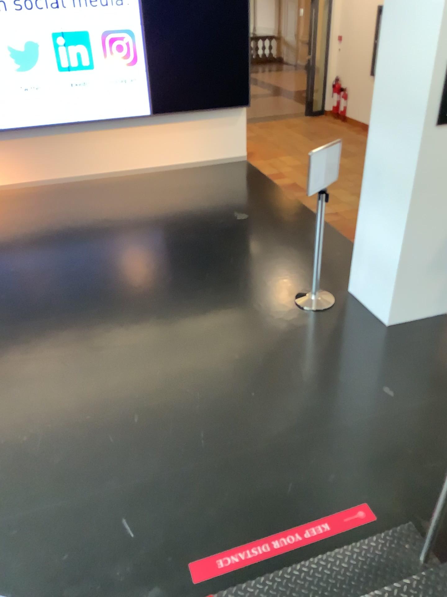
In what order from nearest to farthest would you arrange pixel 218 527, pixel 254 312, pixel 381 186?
pixel 218 527, pixel 381 186, pixel 254 312

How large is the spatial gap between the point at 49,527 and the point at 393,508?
1821 mm

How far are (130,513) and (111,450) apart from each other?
0.47m

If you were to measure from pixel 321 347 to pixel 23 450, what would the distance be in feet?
7.28

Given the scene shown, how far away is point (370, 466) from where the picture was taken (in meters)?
2.84

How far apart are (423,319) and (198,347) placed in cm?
189

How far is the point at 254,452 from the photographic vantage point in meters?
2.95

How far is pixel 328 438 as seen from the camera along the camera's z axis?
303 centimetres

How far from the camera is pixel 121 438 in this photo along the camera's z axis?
10.1 ft

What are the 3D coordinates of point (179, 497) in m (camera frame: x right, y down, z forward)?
(-0.24, 1.13, 2.70)

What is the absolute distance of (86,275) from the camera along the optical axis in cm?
495

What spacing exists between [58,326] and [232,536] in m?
2.42

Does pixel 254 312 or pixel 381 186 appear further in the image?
pixel 254 312

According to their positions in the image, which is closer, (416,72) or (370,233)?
(416,72)

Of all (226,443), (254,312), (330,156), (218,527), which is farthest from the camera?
(254,312)

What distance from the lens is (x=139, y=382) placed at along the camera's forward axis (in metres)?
3.53

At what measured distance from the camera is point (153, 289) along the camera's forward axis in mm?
4660

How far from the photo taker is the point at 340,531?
2482 millimetres

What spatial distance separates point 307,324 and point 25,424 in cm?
227

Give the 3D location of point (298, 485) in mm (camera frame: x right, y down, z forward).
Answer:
(423, 1080, 2744)

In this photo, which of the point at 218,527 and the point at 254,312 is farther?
the point at 254,312

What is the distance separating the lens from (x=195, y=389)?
345 cm

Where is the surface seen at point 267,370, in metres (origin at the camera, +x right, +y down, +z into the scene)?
(0.33, 0.58, 3.60)
